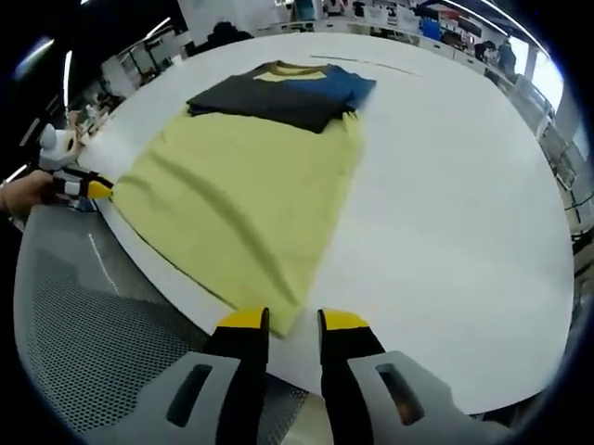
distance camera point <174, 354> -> 0.119m.
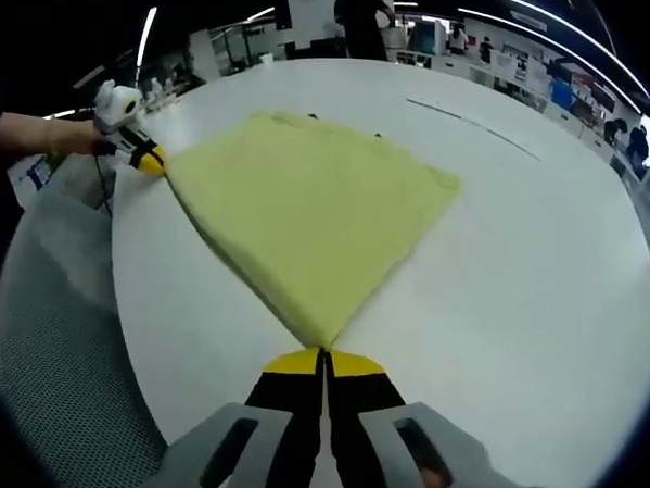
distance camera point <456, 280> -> 0.140m.
